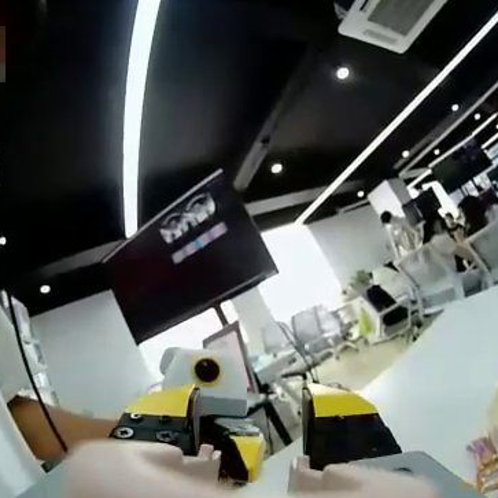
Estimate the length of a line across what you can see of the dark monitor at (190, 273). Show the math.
Physical span ≈ 34.4 cm
Edges: (160, 212), (208, 308)
Span in pixels = √((208 - 160)² + (308 - 212)²) = 107 px
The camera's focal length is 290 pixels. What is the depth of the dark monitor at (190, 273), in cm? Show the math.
Distance = focal length × physical span / span in pixels = 290 × 34.4 / 107 = 93.2 cm
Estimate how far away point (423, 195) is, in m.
3.343
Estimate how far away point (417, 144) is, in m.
4.975
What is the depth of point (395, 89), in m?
3.111
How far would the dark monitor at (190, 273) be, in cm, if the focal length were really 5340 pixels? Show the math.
Distance = focal length × physical span / span in pixels = 5340 × 34.4 / 107 = 1716.8 cm
